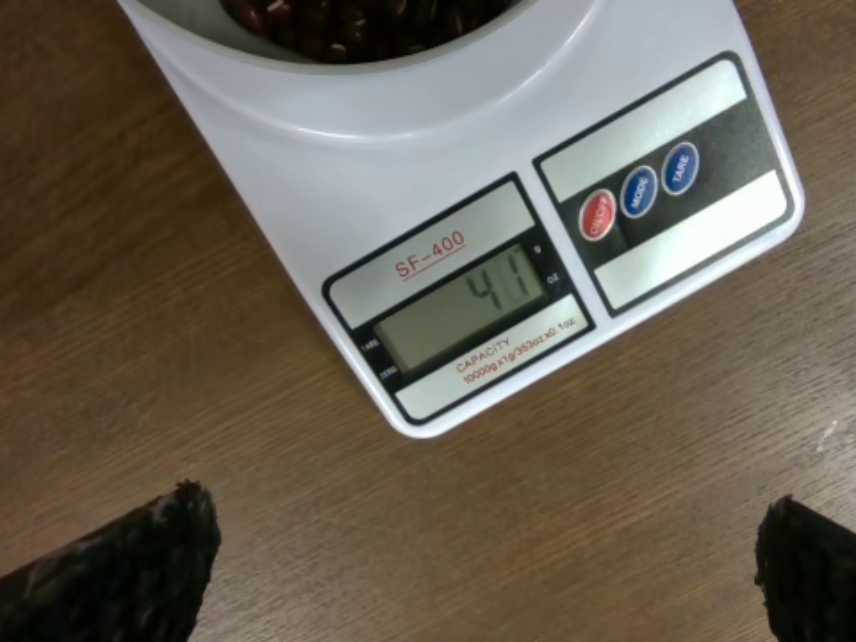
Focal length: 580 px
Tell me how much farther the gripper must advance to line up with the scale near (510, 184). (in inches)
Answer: About 4.0 in along the axis.
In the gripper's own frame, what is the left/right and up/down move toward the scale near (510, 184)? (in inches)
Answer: It's 0.2 in right and 1.3 in up.
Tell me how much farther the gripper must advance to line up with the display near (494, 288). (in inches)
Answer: About 3.8 in along the axis.
